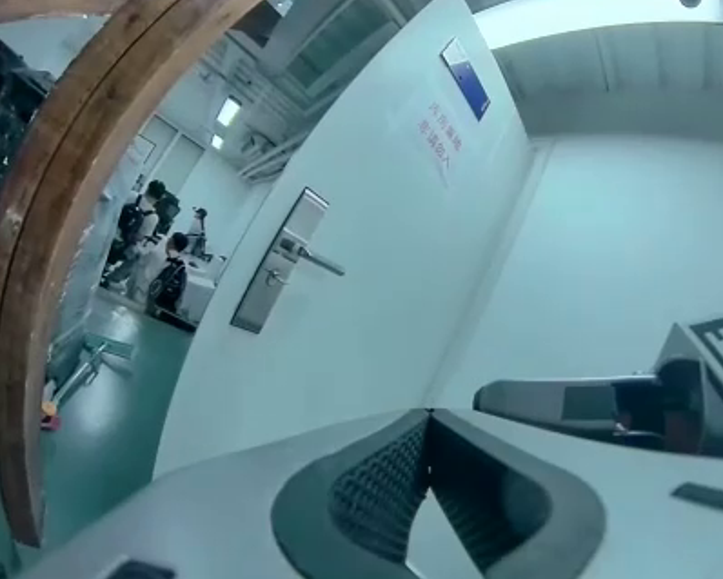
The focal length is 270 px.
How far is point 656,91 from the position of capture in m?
0.680

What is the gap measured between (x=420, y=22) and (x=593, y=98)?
1.177 meters

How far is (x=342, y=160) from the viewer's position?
61.4 centimetres

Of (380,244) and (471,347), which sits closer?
(380,244)

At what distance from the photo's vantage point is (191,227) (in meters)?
4.280

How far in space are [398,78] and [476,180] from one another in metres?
0.477

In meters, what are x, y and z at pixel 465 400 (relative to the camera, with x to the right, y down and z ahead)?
(0.395, 0.446, 0.991)

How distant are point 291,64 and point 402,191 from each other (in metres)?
2.401

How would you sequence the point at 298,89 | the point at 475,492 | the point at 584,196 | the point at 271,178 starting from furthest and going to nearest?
the point at 271,178 > the point at 298,89 > the point at 584,196 > the point at 475,492

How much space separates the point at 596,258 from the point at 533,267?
0.257m

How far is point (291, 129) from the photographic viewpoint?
11.530 ft

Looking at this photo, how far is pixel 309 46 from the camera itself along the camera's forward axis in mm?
1853

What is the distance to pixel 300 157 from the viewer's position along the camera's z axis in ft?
1.837

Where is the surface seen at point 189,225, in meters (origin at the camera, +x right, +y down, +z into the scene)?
(-2.946, -1.023, 4.423)

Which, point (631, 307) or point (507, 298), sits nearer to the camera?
point (631, 307)

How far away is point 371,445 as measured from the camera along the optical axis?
0.081 m

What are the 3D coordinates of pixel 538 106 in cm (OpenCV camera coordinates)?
(99.0, -109.1, 118.3)

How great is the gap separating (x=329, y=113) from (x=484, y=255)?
82.9 cm

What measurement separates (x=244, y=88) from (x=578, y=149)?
371.4 cm

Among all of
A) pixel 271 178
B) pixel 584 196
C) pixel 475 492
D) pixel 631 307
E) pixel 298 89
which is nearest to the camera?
pixel 475 492

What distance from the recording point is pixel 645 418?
0.089m

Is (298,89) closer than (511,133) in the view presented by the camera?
No

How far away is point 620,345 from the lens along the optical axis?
0.653 meters
